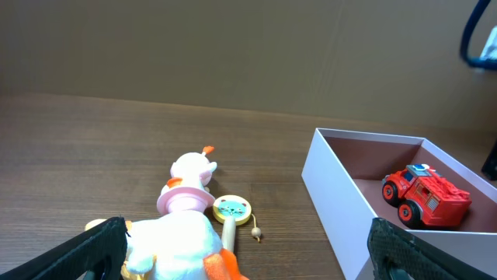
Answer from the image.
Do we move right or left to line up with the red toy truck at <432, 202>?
right

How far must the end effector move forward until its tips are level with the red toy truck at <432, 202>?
186 millimetres

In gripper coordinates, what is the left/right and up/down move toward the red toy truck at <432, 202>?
right 239 millimetres and down 143 millimetres

